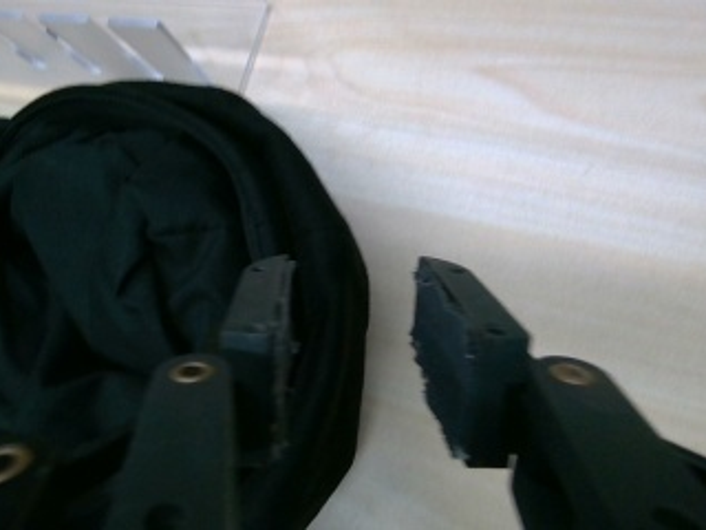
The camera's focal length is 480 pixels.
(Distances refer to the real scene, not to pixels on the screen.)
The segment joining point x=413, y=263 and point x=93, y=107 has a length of 0.153 m.
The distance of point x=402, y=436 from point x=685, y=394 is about 0.101 m.
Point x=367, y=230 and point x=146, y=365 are 0.108 m apart.
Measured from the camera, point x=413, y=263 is 0.209 m away.
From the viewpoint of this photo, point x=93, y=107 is 0.195 m away.
